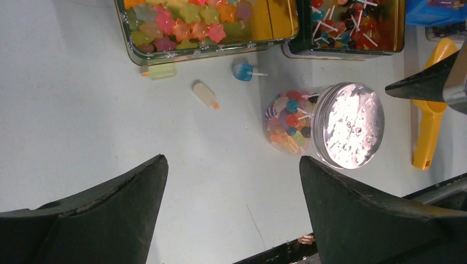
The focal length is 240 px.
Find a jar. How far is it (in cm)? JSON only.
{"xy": [330, 119], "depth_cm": 21.5}
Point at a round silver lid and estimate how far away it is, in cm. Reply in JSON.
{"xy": [349, 114], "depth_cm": 22.3}
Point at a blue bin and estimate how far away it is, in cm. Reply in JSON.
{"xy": [423, 15], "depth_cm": 34.4}
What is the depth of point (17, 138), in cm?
19.9
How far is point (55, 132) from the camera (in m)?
0.209
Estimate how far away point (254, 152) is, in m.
0.300
